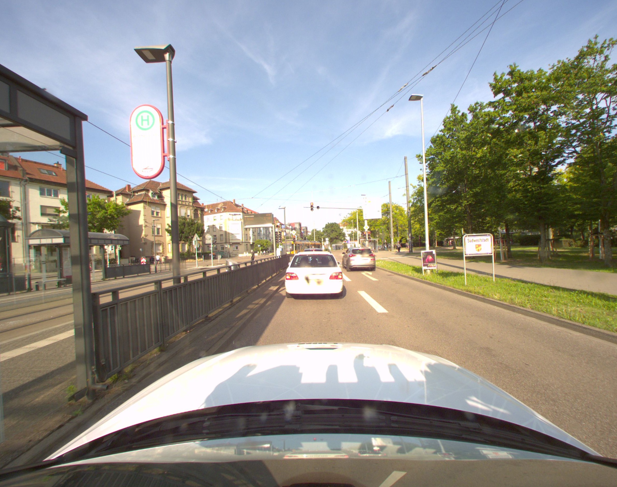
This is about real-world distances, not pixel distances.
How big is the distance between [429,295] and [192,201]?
60.1 meters

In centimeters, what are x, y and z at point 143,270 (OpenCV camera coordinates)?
(-1337, 215, 2030)

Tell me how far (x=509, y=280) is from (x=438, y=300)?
3.63m

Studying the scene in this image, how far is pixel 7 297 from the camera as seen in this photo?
5.61 ft

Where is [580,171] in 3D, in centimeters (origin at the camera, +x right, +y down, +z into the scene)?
(1129, -295, 1007)

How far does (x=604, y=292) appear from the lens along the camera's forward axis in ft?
19.0

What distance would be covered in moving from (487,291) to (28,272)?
14.8 m

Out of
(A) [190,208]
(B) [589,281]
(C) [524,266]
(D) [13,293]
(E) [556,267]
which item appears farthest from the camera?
(A) [190,208]

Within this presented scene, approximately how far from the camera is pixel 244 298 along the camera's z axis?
22.7 ft

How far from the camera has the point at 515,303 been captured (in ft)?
19.0

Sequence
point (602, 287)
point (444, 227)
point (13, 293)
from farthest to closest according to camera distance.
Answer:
point (444, 227) → point (602, 287) → point (13, 293)

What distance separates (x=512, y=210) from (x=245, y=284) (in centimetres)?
1743

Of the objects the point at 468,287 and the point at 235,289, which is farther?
the point at 468,287

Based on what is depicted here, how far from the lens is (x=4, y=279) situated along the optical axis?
1.72m

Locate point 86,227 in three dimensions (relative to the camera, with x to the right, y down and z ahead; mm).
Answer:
(-2024, -142, 2306)

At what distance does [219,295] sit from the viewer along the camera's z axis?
5.48m

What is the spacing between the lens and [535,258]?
16.3 metres

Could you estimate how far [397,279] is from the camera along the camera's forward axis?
11766mm

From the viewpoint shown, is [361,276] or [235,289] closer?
[235,289]

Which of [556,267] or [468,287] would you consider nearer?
[468,287]

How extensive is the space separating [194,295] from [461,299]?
6.86 m

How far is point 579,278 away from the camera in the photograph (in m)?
7.98

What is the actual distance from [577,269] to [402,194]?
19776 mm
